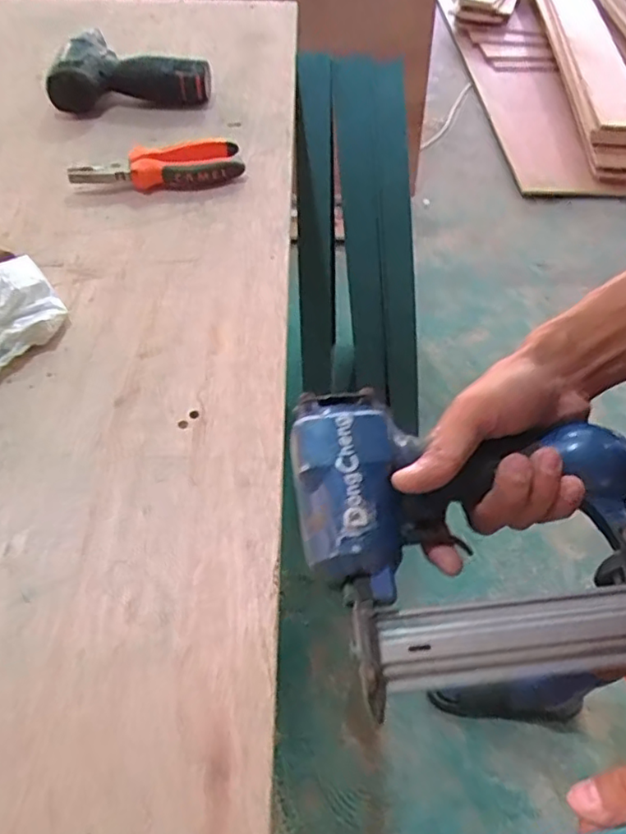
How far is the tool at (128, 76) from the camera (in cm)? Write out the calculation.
Opposite edges: (45, 77), (210, 67)
Actual size parallel to the image plane ~ 21.2 cm
Size in the image = sqrt((210 - 45)**2 + (77 - 67)**2) = 165 px
Focal length ~ 600 px
Distance from the camera = focal length * actual size / size in the image = 600 * 21.2 / 165 = 77.1 cm
